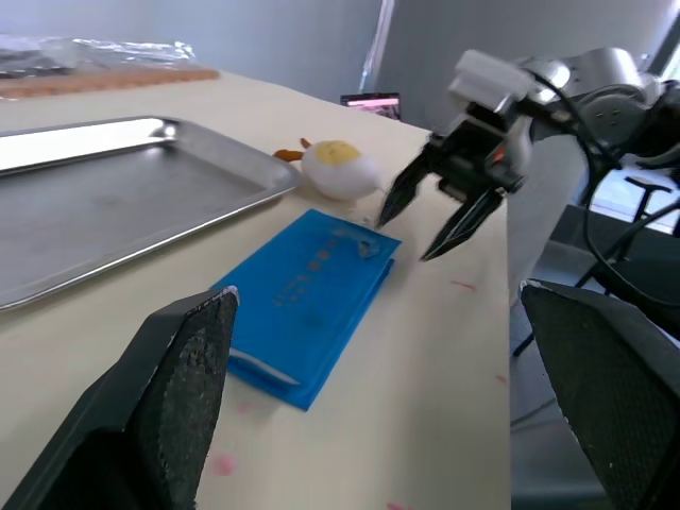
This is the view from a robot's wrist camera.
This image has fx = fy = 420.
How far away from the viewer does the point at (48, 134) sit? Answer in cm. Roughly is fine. The camera is 35 cm from the point at (48, 134).
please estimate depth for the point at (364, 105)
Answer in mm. Its depth is about 1112 mm.
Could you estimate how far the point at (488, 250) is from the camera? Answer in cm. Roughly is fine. It's about 39 cm away.
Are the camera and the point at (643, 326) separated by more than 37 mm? yes
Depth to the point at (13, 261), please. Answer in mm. Looks like 259 mm.
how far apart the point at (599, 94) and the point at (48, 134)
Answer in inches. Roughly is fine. Roughly 18 in.
